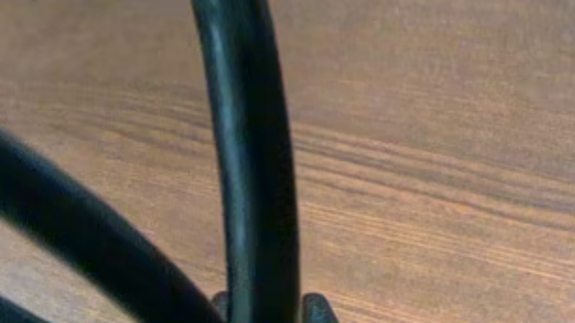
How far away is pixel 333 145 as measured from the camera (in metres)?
0.392

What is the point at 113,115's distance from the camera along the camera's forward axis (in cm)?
43.9

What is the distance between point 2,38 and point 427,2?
340 millimetres

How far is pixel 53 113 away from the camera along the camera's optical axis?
1.482 feet

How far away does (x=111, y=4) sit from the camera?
475 mm

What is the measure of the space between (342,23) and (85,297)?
251 mm

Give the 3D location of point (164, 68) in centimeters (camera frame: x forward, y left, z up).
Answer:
(44.2, 9.0, 6.9)

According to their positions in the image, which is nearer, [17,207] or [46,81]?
[17,207]

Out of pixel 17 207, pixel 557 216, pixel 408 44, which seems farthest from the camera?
pixel 408 44

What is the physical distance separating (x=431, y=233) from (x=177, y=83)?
0.204m

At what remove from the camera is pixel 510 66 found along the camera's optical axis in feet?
1.254

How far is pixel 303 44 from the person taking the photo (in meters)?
0.422

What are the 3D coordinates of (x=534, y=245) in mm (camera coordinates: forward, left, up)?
(345, -137, -46)

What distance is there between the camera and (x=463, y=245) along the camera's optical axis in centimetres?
35.4

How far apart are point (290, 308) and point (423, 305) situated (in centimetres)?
29.5

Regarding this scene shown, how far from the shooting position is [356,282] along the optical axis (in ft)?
1.185

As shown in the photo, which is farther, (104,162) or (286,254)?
(104,162)

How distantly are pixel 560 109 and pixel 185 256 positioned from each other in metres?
0.247

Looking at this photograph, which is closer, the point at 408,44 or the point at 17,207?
the point at 17,207

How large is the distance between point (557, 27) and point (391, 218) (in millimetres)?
162

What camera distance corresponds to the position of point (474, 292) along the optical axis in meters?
0.344

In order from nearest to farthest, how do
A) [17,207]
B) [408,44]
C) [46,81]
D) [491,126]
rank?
[17,207] → [491,126] → [408,44] → [46,81]

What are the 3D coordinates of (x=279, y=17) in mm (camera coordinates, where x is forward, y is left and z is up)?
(434, 6, 104)
